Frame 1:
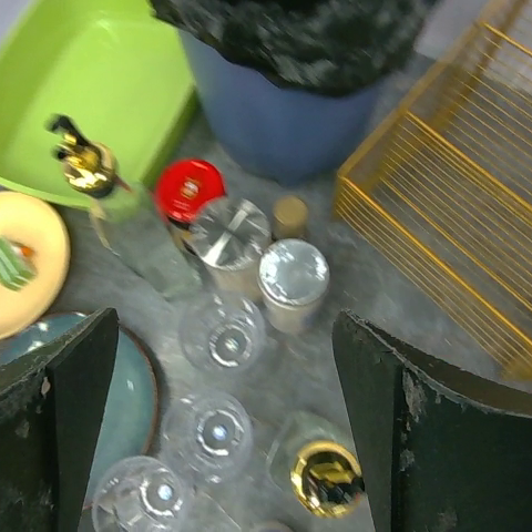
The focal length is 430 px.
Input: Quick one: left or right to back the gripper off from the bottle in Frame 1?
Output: Right.
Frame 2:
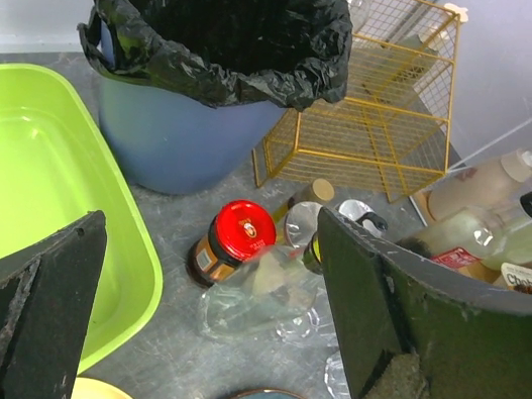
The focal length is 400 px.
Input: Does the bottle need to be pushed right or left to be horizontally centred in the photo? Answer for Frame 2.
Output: Left.
